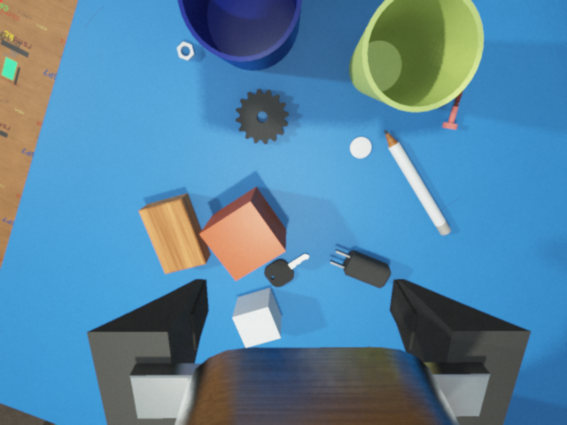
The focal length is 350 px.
Question: what depth is the surface at (357, 167) at
(in centimetres)
Answer: 33

Question: What's the camera depth reading for the key at (282, 270) in centimetres?
Answer: 36

Question: Could you work out the distance between the charger at (364, 268) and the gear at (252, 112) in centimetres?
Answer: 18

Question: how far away is the cup at (418, 52) from the camera in this shot
(in centimetres)
Answer: 27

Question: How far does the coin at (361, 147) lie from the point of view of this shot in centimetres?
Answer: 33

Question: Please compute the straight-line distance between the cube at (258, 318) and the key at (282, 270). (in centimetres)
Answer: 5

